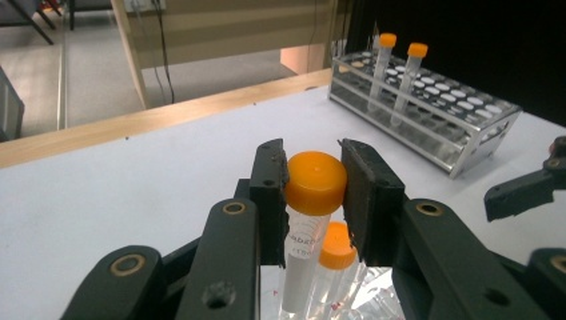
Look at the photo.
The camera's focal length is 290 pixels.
**Compute the depth of pixel column 515, row 231 in camera coordinates. Tell me briefly.**
About 0.296 metres from the camera.

**From this vantage point, how far off is the tube at pixel column 311, row 200? Tell me briefly.**
Maybe 0.095 metres.

**What's the distance between pixel column 294, row 104 and pixel column 515, row 231? Tell me briefly.**
I get 0.339 metres.

**Estimate the distance between the camera and pixel column 131, row 156. Tell me briefly.**
Its depth is about 0.369 metres.

**Pixel column 294, row 104 — depth? Tell me briefly.**
About 0.492 metres from the camera.

**What's the depth of pixel column 108, row 18 in this frame? Tell me briefly.**
3.538 metres.

